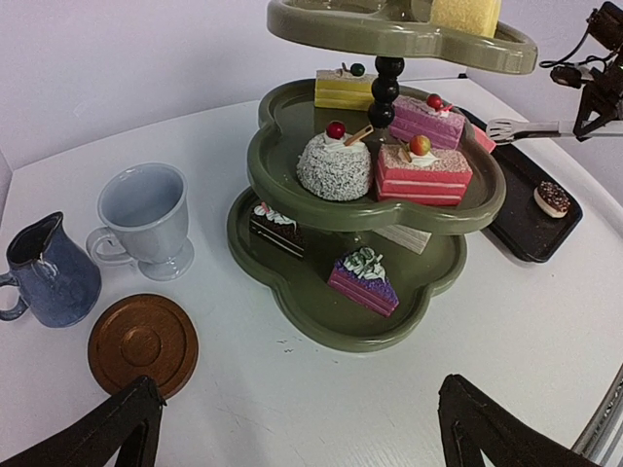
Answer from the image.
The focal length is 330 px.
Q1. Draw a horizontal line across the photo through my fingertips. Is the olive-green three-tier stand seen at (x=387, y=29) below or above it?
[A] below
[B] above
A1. B

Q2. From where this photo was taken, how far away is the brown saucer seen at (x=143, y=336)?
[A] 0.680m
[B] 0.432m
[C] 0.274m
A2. C

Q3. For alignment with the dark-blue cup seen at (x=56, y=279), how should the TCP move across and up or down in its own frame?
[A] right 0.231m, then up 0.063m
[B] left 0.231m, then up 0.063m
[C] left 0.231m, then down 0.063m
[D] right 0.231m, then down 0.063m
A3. C

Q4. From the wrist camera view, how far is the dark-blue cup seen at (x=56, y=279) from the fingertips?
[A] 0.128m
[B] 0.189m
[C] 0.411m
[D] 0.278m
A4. D

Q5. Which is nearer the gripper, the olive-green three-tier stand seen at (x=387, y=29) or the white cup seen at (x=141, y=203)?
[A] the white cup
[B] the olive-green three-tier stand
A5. B

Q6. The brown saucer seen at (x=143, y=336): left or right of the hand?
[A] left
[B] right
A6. A

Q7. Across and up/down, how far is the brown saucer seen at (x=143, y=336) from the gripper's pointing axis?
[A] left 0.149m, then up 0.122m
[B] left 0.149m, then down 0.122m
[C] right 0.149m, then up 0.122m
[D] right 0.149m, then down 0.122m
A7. B

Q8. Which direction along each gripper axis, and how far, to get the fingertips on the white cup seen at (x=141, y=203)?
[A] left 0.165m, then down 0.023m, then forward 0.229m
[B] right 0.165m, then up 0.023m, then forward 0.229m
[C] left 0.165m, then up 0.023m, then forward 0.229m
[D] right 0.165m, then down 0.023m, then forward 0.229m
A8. A

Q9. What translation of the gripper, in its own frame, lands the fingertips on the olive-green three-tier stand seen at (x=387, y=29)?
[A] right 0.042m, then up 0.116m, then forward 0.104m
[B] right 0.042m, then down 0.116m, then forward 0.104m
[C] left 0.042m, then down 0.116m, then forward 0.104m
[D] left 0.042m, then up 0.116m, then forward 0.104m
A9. A

